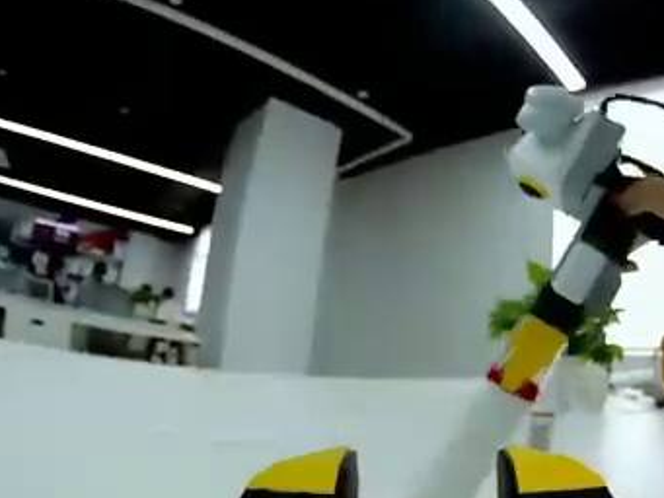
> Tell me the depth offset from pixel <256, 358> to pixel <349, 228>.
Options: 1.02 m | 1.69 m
1.02 m
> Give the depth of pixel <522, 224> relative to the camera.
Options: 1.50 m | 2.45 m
2.45 m
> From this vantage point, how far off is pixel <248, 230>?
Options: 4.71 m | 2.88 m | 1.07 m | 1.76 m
2.88 m
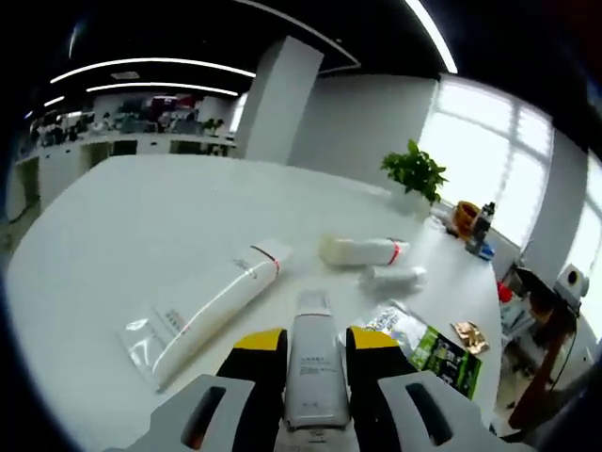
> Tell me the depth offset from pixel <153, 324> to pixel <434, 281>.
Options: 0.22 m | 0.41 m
0.22 m
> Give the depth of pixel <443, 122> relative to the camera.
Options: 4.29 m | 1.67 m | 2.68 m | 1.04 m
1.67 m
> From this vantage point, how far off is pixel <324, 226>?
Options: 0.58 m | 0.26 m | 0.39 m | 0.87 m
0.39 m
